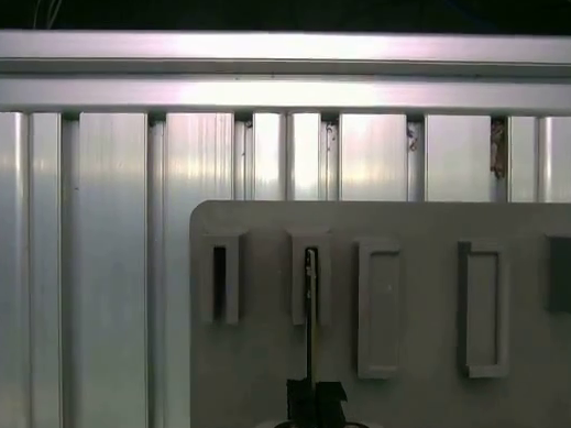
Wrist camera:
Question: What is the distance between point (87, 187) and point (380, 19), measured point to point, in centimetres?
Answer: Around 100 centimetres

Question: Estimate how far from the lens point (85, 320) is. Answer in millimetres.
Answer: Around 198 millimetres

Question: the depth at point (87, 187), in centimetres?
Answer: Around 20 centimetres

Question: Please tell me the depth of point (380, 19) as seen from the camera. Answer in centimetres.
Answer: Around 104 centimetres

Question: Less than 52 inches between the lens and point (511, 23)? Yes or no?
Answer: Yes

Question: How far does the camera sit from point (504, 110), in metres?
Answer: Around 0.20 metres

